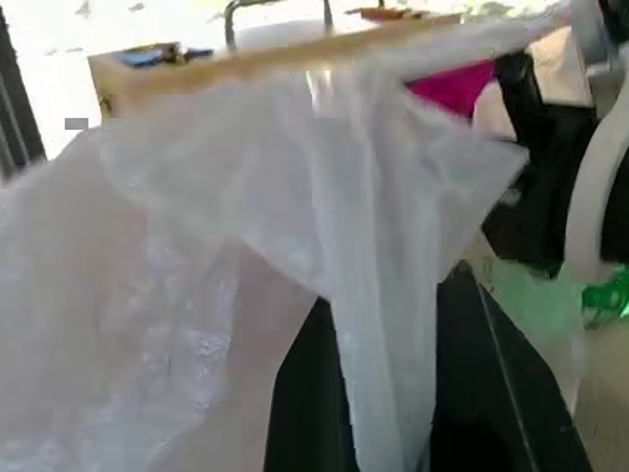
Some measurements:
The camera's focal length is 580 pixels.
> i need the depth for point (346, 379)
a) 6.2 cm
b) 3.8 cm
a) 6.2 cm
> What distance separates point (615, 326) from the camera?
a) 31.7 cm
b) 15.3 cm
a) 31.7 cm
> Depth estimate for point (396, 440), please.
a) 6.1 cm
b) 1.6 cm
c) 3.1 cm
a) 6.1 cm
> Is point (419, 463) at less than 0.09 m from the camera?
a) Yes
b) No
a) Yes
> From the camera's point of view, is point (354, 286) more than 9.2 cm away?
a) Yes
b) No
b) No
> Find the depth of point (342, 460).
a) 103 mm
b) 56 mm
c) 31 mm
b) 56 mm
